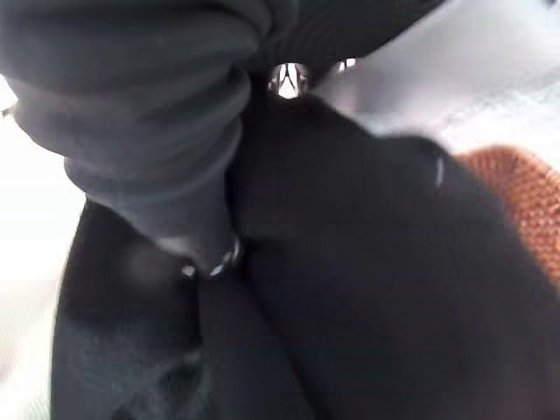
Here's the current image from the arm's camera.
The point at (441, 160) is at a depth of 8 centimeters.
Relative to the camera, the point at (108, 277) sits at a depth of 8 centimeters.
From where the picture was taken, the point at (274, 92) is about 14 centimeters away.
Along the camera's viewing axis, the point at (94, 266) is 8 centimeters out.
